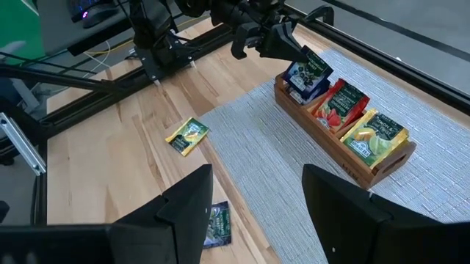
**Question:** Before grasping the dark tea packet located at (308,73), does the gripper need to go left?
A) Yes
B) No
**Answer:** B

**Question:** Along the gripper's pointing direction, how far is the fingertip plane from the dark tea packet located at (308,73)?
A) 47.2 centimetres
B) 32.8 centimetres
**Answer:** B

